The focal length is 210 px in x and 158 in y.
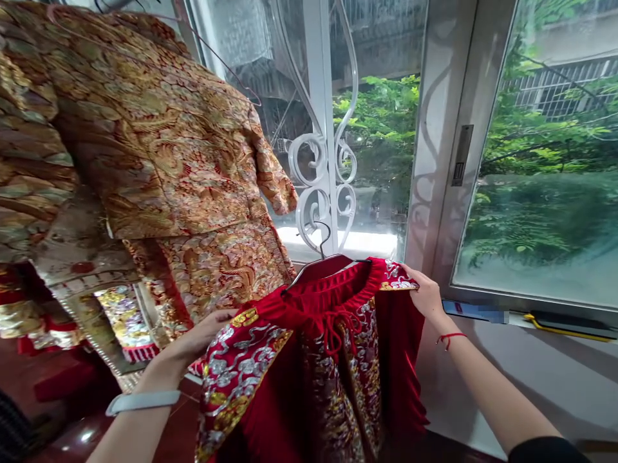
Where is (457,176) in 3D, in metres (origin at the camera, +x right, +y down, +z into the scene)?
(0.385, -0.188, 0.481)

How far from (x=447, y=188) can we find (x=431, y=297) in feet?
1.22

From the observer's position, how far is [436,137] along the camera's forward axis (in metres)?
0.47

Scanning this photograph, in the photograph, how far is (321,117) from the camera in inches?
12.04

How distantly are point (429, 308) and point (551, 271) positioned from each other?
45.4 centimetres

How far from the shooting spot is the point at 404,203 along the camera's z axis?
591 millimetres

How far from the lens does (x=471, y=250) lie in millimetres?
1842

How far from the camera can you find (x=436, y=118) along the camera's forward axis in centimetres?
44.5

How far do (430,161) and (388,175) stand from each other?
8.449 feet

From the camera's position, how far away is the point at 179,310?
1.691 ft

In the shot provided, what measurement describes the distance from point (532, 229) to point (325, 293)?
8.150 feet

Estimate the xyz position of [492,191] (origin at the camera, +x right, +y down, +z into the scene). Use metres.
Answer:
(2.177, -0.635, 2.143)

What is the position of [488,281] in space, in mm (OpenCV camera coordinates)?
(559, 211, 570)

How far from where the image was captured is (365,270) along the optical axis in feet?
1.37

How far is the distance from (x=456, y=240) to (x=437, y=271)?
0.499 ft

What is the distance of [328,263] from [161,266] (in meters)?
0.36

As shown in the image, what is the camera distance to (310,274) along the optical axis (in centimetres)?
34.5

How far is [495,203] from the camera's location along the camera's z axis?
203.5 centimetres
